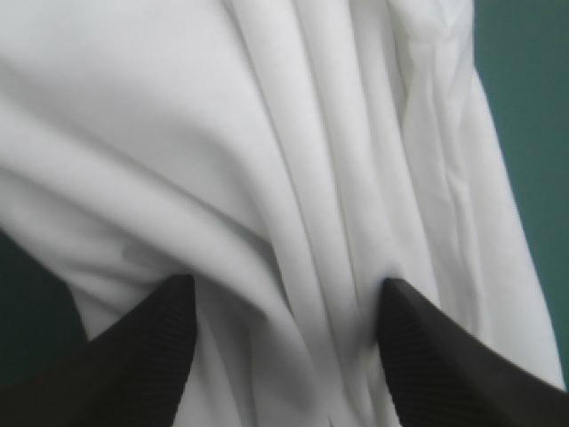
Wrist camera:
The separation between the fingertips and the T-shirt seen at <267, 132> measures 2in.
